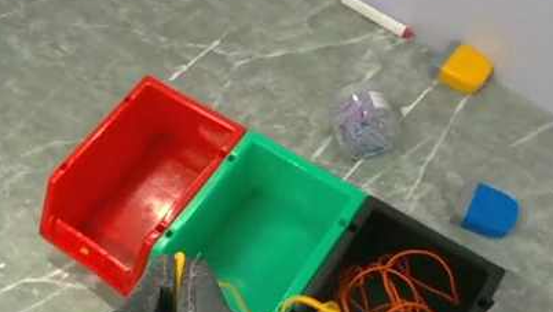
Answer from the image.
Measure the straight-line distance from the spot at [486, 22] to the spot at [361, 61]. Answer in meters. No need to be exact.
0.13
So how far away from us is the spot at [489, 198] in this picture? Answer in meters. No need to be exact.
0.57
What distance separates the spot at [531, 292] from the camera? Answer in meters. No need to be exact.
0.55
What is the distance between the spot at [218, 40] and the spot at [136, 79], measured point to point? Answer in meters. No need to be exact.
0.11
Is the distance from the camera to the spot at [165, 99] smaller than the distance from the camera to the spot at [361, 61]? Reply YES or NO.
YES
